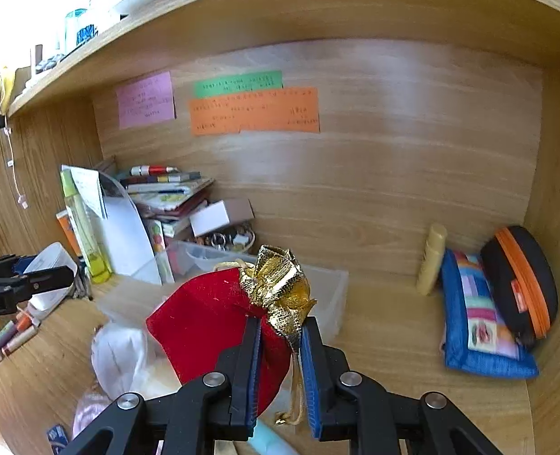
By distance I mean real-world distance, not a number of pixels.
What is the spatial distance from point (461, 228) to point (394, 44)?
0.849 feet

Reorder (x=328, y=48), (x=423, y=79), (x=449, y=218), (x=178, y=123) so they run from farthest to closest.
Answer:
(x=178, y=123) → (x=449, y=218) → (x=328, y=48) → (x=423, y=79)

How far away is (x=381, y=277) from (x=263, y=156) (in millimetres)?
253

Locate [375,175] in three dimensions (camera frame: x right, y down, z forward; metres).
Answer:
(0.127, -0.072, 0.354)

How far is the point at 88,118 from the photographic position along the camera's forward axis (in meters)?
0.444

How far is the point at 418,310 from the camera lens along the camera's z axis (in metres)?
0.329

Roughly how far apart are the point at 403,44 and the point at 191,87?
0.307m

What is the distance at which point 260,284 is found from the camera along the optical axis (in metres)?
0.119

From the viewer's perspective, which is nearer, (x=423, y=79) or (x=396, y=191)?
(x=423, y=79)

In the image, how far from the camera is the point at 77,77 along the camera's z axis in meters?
0.258

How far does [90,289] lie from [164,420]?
0.474 metres

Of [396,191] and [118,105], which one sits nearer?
[396,191]

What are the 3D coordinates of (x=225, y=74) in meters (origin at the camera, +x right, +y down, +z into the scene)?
(-0.078, -0.224, 0.356)

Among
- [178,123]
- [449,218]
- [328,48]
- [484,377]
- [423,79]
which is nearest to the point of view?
[484,377]

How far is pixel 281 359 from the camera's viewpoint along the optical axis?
0.106m

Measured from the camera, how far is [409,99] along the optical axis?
0.954 ft

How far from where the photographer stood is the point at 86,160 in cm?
45.9

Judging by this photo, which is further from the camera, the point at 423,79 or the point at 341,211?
the point at 341,211

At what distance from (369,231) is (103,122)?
0.544m

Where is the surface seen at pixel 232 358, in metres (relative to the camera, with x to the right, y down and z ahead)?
(-0.016, 0.044, 0.085)

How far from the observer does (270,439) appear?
0.189 meters

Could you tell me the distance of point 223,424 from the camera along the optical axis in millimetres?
56

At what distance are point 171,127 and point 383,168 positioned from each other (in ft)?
1.114
